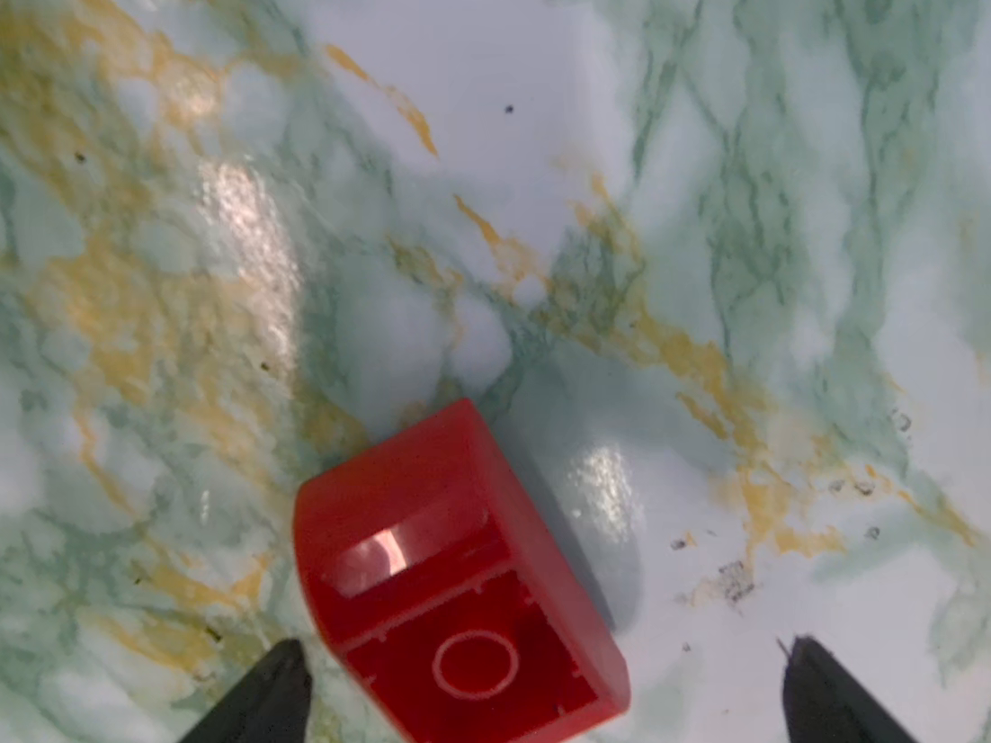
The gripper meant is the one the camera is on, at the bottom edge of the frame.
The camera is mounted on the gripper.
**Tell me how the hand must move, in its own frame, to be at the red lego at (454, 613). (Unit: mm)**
left: 12mm, up: 9mm, forward: 3mm

